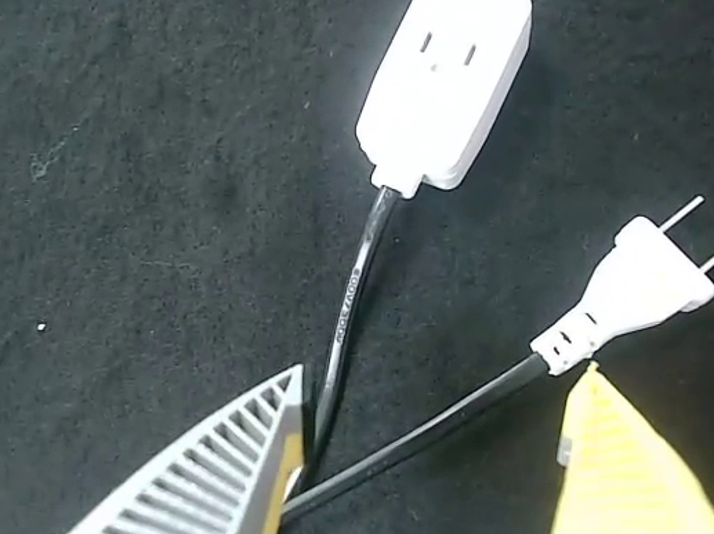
Work out how far the white socket seen at column 448, row 77 is from the spot at column 677, row 393. (in mm) Answer in JSON.
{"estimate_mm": 93}

how far the spot at column 289, row 43 from the spot at column 71, row 389
(in mm) Answer in JSON.
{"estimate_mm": 120}

What is the distance between the camera and the white socket seen at column 448, row 77 in mm? Answer in JSON.
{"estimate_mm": 156}

From this vantage point, how far off is the spot at column 531, row 358 in mm? Answer in JSON.
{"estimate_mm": 151}

How far is the spot at column 500, row 287 located from the spot at column 531, row 358 in mm? Answer in JSON.
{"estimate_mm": 20}

Identify the one closer to the camera: the spot at column 211, row 134 or the spot at column 677, row 393. Answer in JSON.
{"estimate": "spot at column 677, row 393"}

How far from the camera would you say the spot at column 115, row 171 is in mm? Answer in JSON.
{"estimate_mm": 191}

